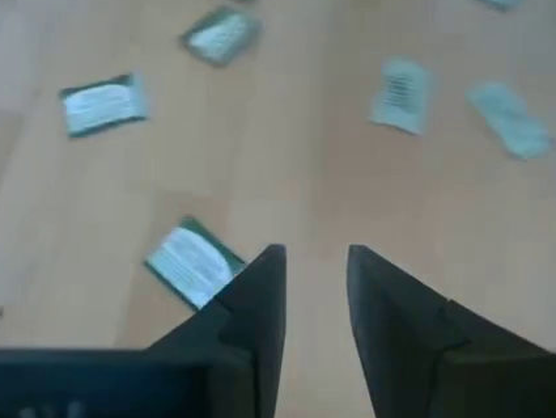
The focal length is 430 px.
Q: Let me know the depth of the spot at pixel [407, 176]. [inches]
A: Depth: 10.6 in.
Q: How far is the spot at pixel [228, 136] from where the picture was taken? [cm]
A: About 27.5 cm.
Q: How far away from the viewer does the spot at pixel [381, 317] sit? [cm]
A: Close to 8.3 cm.
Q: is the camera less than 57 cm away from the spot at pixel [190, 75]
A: yes
